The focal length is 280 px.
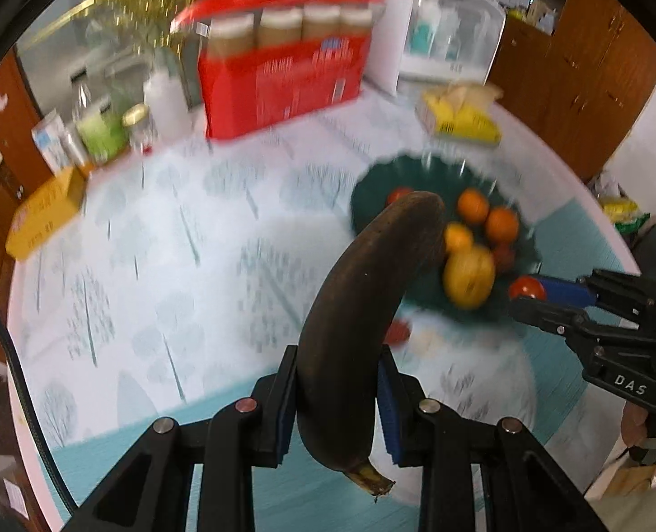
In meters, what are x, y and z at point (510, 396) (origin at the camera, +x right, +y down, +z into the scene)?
(0.186, 0.130, 0.215)

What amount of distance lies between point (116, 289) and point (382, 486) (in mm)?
320

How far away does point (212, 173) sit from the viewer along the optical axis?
1.124 ft

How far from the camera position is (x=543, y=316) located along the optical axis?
0.126 m

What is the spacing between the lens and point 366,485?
95mm

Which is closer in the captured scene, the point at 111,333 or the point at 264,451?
the point at 264,451

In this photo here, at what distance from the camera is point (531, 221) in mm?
336

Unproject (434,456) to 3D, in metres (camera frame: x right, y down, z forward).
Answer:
(0.027, 0.047, 0.054)

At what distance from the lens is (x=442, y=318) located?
25.5 centimetres

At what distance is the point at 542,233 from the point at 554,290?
0.259 meters

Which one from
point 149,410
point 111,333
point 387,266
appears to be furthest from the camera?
point 111,333

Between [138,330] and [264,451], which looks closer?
[264,451]

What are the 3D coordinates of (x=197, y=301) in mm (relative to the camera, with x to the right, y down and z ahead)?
(-129, 34, 252)

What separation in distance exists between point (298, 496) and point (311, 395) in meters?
0.162

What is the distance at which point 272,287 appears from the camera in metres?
0.263

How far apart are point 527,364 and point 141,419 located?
0.400 meters

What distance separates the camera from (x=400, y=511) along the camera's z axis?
16.2 centimetres

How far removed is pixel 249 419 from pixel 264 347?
0.558 feet

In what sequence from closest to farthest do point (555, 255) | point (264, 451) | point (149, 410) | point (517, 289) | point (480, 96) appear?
point (264, 451), point (517, 289), point (149, 410), point (555, 255), point (480, 96)

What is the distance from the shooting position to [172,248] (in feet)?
0.919

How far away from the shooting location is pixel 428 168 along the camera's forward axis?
13.37 inches

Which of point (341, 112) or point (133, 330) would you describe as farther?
point (341, 112)

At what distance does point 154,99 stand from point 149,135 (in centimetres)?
7.8
